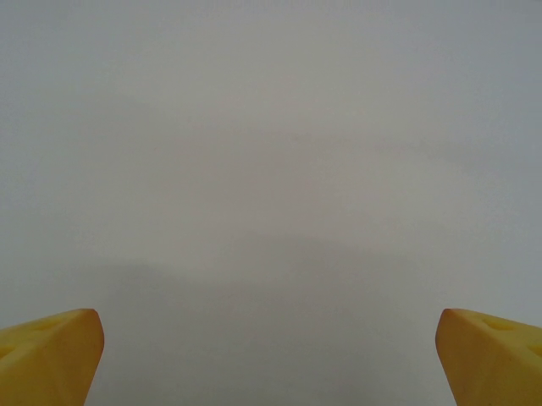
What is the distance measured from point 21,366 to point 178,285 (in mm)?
76

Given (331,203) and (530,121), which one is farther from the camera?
(530,121)

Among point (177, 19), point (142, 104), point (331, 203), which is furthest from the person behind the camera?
point (177, 19)

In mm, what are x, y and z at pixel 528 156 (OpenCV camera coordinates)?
(154, -27, 194)

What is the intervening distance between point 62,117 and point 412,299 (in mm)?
210

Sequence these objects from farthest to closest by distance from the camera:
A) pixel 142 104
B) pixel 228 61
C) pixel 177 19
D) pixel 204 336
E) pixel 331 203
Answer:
pixel 177 19 > pixel 228 61 > pixel 142 104 > pixel 331 203 > pixel 204 336

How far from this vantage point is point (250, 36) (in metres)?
0.248

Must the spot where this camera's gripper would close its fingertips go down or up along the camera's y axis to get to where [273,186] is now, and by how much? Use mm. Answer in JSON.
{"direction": "up", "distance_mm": 43}

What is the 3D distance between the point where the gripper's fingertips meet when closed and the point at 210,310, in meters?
0.050

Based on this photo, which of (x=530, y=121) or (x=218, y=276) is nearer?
(x=218, y=276)

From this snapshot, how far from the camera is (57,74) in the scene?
21.3 cm

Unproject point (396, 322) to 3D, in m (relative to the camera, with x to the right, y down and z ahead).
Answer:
(0.053, 0.050, 0.137)

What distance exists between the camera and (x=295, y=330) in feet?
0.436

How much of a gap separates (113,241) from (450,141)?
0.193m

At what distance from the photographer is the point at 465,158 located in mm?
190

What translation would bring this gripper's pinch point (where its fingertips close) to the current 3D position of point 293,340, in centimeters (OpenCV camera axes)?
(0.8, 2.0, 3.8)

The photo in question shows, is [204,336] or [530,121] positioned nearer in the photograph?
[204,336]

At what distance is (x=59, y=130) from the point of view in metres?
0.186

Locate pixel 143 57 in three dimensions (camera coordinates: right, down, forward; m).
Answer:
(-0.086, -0.100, 0.227)

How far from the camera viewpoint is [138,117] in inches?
7.66

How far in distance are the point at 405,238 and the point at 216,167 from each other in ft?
0.334

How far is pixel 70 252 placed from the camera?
14.6cm

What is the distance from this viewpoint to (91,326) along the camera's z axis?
0.089m

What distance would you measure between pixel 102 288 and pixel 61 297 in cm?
1.6

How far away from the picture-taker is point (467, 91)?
0.738 feet

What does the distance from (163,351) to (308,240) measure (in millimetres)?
77

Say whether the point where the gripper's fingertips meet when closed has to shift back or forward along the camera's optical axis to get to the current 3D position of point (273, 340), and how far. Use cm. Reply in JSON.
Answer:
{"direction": "forward", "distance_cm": 3.7}
